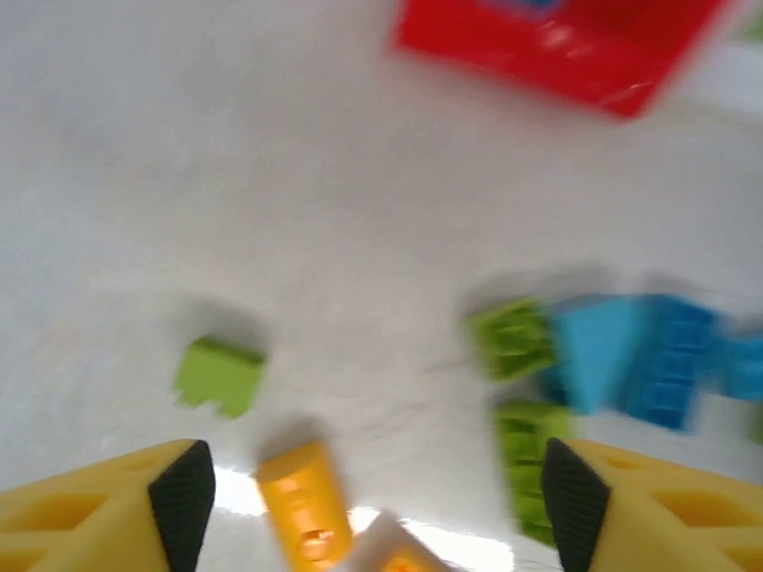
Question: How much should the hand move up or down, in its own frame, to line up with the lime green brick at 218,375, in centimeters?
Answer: 4 cm down

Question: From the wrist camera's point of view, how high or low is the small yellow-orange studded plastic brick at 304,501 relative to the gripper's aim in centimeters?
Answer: 9 cm down

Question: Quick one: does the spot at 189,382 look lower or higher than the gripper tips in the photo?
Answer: higher

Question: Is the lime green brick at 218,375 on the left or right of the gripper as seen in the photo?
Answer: left

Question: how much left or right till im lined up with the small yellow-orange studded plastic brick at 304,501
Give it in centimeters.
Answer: 3 cm to the left

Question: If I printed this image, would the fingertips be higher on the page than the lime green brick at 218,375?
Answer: no

